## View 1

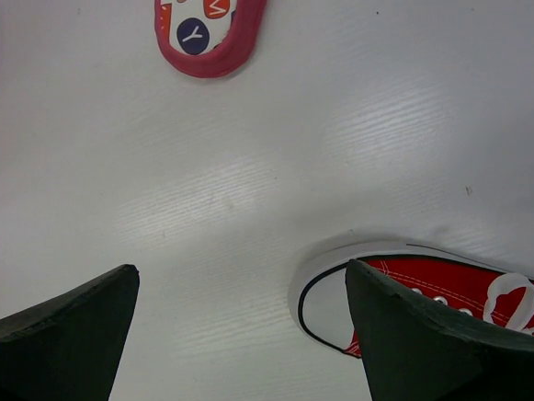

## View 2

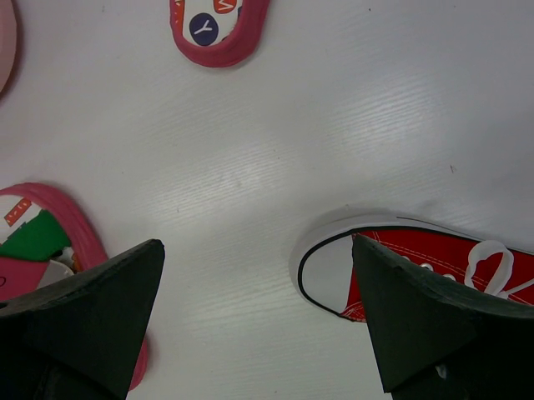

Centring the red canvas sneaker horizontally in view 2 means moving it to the left.
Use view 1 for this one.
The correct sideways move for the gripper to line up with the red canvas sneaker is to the right.
